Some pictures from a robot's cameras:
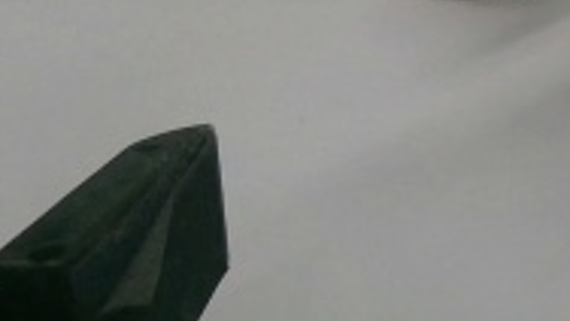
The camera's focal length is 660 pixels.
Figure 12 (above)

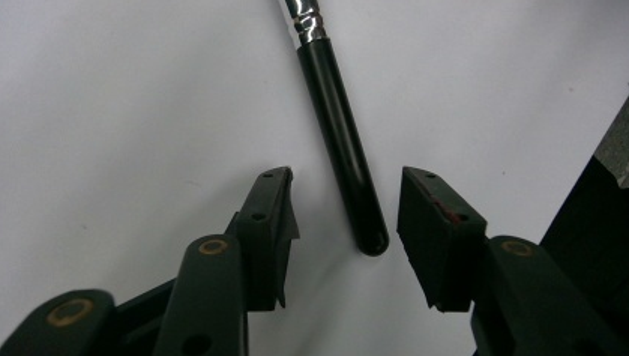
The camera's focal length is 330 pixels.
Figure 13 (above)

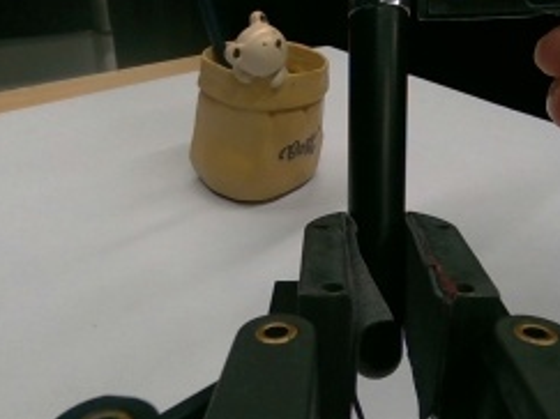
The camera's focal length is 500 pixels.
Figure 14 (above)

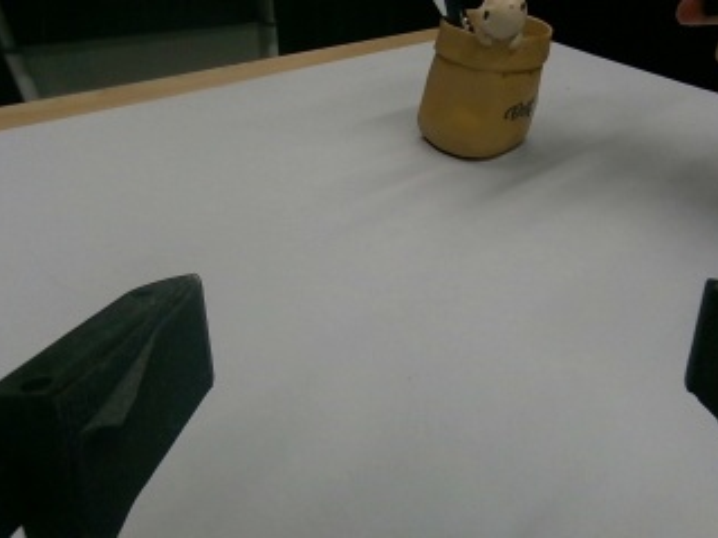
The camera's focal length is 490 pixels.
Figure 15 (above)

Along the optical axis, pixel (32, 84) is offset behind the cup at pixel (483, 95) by 44.1 in.
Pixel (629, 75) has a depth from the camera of 19.0 in.
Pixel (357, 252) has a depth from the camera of 9.9 in.
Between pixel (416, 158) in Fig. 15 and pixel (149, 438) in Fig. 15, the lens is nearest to pixel (149, 438) in Fig. 15.
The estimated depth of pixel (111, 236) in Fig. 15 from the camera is 10.1 in.
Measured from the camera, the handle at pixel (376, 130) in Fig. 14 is 3.5 in away.
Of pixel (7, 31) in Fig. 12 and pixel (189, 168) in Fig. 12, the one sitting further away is pixel (7, 31) in Fig. 12.
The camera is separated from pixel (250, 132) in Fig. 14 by 11.2 in.
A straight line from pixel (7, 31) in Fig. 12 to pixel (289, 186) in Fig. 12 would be 5.4 in long.
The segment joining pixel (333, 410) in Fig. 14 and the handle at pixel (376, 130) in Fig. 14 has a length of 1.9 in.
